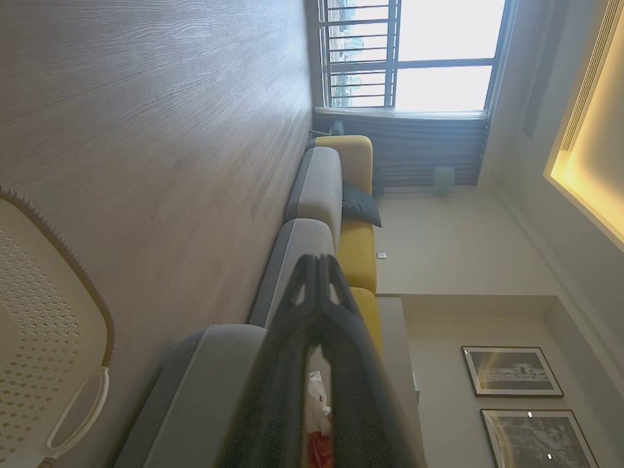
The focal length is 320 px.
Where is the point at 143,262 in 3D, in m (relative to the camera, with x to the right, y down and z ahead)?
(-0.398, 0.066, 0.761)

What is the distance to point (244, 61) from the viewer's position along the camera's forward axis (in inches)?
55.88

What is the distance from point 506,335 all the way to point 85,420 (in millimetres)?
3112

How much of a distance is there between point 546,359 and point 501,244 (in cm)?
115.6

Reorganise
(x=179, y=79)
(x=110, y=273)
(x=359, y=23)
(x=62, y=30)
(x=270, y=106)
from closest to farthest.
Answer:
(x=62, y=30)
(x=110, y=273)
(x=179, y=79)
(x=270, y=106)
(x=359, y=23)

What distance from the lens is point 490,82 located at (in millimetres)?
3867

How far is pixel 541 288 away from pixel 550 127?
1773mm

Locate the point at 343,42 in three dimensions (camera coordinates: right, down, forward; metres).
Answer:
(0.358, -2.217, 3.551)

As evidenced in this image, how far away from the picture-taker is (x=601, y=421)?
2.116 m

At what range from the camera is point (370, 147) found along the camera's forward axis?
9.780 feet

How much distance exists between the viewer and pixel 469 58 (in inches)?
146.62

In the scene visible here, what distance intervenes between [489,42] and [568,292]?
3010mm

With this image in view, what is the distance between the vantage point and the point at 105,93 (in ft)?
2.103

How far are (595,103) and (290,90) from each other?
9.436ft

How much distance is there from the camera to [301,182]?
236.7 cm

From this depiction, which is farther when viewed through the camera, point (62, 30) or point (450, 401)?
point (450, 401)

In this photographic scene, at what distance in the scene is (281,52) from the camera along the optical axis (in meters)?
2.119

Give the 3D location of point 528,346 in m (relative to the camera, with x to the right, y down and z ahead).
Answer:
(1.848, 0.964, 2.624)

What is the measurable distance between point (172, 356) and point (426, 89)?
4.247 m

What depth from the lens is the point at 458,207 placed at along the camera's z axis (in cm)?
377.0

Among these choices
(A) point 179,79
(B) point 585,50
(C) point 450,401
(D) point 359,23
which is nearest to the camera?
(A) point 179,79

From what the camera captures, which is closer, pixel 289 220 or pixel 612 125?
pixel 289 220

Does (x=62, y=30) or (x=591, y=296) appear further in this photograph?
(x=591, y=296)
